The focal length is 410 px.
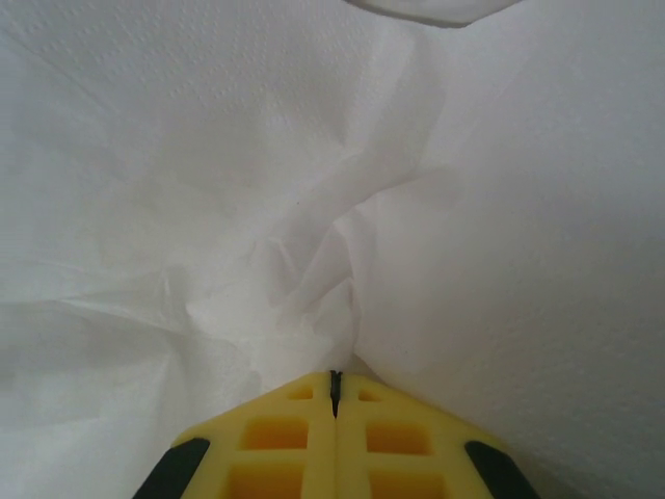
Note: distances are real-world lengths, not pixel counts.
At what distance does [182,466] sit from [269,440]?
1.8cm

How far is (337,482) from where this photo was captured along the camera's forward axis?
5.5cm

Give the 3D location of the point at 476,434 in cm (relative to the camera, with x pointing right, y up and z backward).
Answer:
(2.4, -3.0, -6.6)

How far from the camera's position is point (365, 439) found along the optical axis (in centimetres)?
6.6

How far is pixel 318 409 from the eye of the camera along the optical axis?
0.074m

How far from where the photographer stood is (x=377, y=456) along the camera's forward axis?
60 millimetres

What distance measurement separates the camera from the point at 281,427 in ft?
0.236

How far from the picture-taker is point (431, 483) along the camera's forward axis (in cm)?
5.9

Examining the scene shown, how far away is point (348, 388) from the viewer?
0.270 ft

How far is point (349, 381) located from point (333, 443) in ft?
0.075

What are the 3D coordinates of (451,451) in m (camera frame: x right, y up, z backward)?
(0.018, -0.031, -0.061)

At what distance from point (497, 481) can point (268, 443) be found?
0.125 ft

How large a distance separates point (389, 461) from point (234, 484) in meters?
0.023

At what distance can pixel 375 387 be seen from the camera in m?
0.083

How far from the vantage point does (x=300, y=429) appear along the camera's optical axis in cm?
7.1

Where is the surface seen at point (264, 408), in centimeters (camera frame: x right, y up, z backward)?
(-1.2, -2.9, -7.4)
